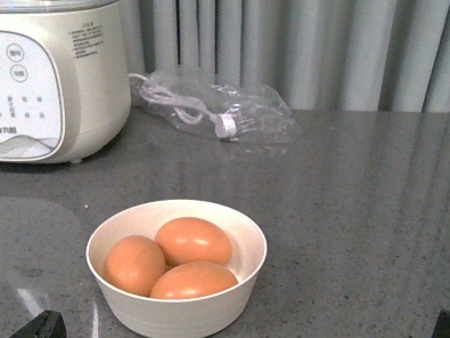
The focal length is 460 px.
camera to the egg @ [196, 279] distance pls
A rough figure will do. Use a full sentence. The depth of the egg @ [196, 279] is 27 cm.
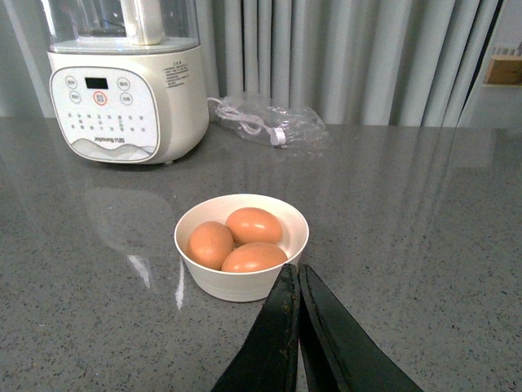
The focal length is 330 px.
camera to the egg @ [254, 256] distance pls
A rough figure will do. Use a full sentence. The depth of the egg @ [254, 256] is 26 cm.
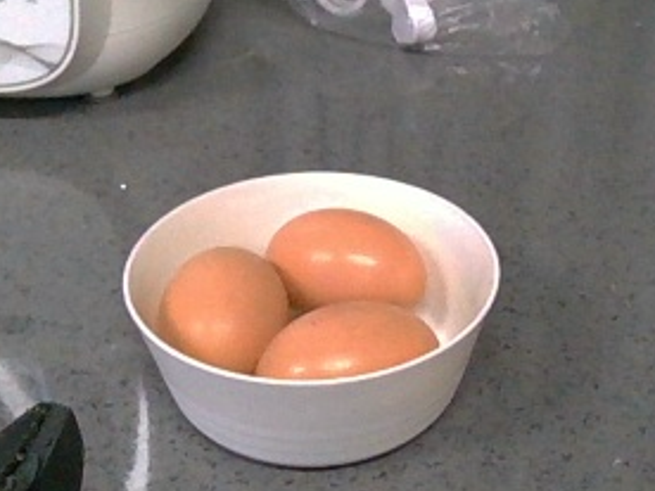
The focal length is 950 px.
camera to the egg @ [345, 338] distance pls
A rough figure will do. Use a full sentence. The depth of the egg @ [345, 338] is 27 cm.
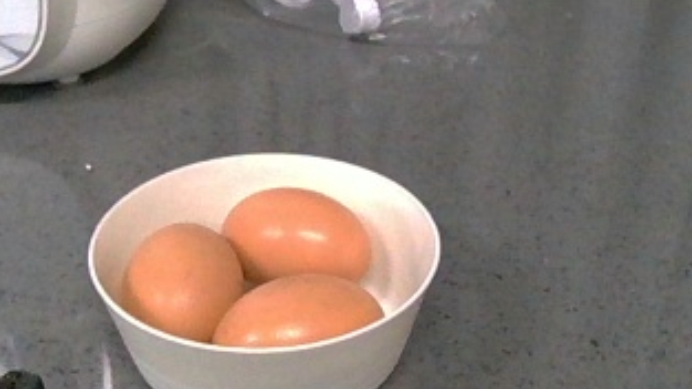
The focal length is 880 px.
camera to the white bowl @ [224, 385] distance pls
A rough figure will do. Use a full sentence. The depth of the white bowl @ [224, 385] is 27 cm.
